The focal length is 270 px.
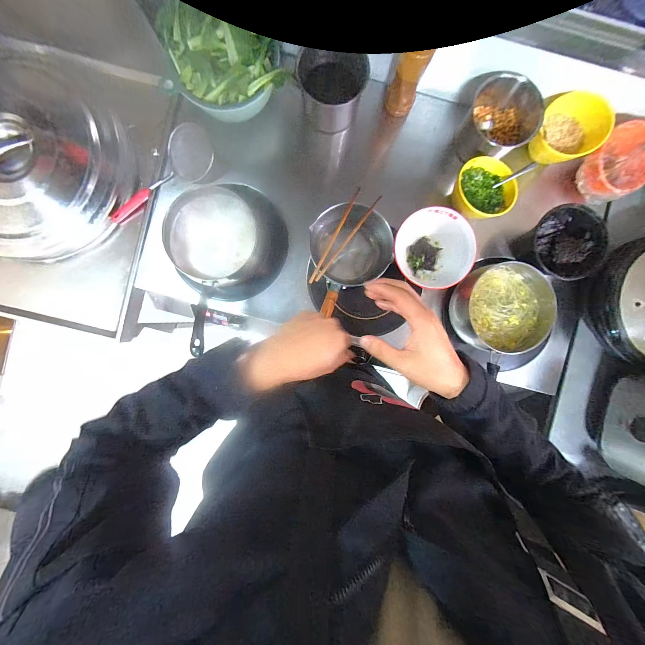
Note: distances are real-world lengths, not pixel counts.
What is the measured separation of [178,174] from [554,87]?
94.9 centimetres

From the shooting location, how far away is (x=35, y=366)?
4.620ft

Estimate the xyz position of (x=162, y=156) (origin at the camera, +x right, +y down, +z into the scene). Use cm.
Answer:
(-38.7, -40.2, 65.6)

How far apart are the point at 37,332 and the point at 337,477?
72.57 inches

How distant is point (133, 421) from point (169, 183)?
1.912 ft

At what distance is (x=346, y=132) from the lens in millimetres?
684

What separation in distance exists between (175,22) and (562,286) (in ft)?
3.205

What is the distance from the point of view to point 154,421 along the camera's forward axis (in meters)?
0.300

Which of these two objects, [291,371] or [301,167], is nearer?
[291,371]

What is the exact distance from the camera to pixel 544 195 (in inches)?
27.94

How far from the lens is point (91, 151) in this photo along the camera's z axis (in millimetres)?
609

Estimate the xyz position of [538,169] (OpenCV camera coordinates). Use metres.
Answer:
(0.551, -0.390, 0.693)

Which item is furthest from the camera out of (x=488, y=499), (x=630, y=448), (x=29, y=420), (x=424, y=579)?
(x=29, y=420)

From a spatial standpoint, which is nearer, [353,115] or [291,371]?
[291,371]

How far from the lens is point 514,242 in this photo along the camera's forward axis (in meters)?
0.674

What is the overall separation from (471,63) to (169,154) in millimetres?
886

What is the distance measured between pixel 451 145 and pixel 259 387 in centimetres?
74.2

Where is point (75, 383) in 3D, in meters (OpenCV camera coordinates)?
(-1.411, 0.350, 1.553)

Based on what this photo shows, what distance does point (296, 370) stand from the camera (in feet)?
1.096

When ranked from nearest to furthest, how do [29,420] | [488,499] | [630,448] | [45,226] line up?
[488,499], [630,448], [45,226], [29,420]

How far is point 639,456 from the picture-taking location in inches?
22.01

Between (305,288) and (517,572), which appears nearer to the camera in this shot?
(517,572)

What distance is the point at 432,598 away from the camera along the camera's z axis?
0.165m
